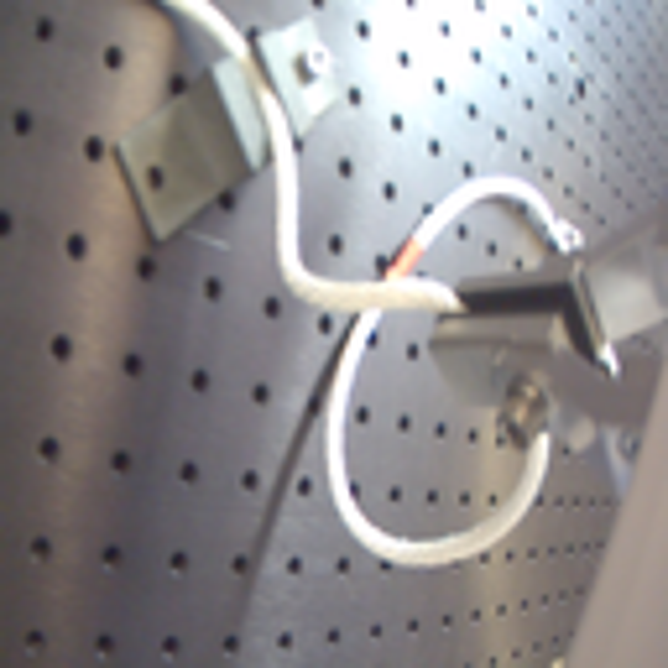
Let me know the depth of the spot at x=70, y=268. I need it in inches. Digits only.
6.3
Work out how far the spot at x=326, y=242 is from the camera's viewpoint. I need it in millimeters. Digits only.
220
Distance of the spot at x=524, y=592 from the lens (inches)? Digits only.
12.4
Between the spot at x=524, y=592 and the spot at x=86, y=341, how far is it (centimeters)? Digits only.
27.4
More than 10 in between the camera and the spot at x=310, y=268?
no
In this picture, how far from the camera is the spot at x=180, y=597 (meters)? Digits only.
0.185
